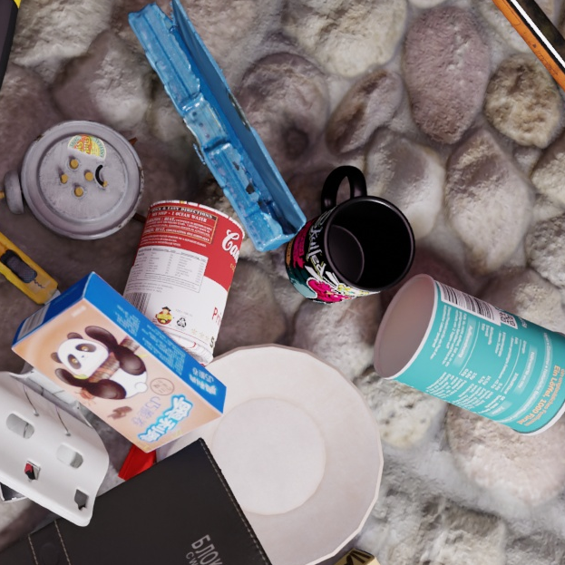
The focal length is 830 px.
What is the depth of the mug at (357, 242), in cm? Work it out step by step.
Endpoints: (350, 165), (350, 299)
Physical span ≈ 11.8 cm
Span in the image = 299 - 165 = 134 px
Distance = focal length × physical span / span in the image = 830 × 11.8 / 134 = 73.1 cm
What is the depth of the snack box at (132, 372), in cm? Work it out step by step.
Endpoints: (44, 304), (191, 431)
Physical span ≈ 15.2 cm
Span in the image = √((191 - 44)² + (431 - 304)²) = 194 px
Distance = focal length × physical span / span in the image = 830 × 15.2 / 194 = 65.0 cm
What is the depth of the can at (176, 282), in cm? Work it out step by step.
Endpoints: (210, 207), (175, 342)
Physical span ≈ 11.8 cm
Span in the image = √((210 - 175)² + (342 - 207)²) = 139 px
Distance = focal length × physical span / span in the image = 830 × 11.8 / 139 = 70.5 cm
